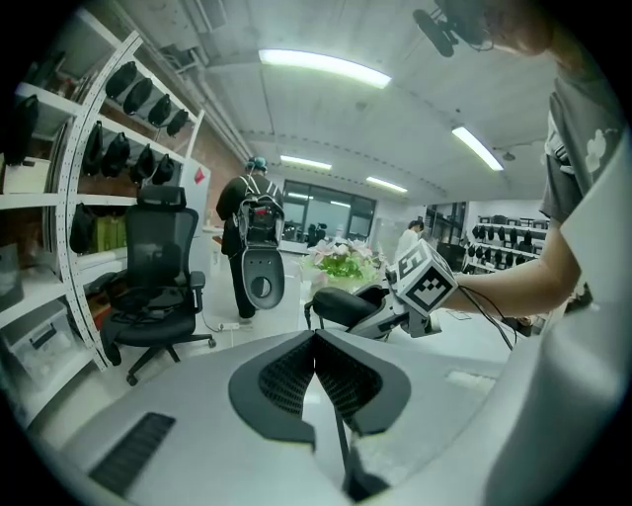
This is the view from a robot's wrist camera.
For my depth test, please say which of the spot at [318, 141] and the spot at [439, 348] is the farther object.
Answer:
spot at [318, 141]
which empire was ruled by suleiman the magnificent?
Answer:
the ottoman empire
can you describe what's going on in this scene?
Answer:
it's a bright indoor workspace with white shelves holding rows of dark items, a black office chair and a bunch of flowers. someone with a backpack-like rig stands facing away, another person is further back, and an arm reaches in from the right near a device with a black-and-white marker cube. dark gripper jaws are in the foreground.
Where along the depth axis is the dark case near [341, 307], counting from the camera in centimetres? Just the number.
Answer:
24
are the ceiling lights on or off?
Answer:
the ceiling lights are on.
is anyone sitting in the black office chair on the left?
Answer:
no, it's empty
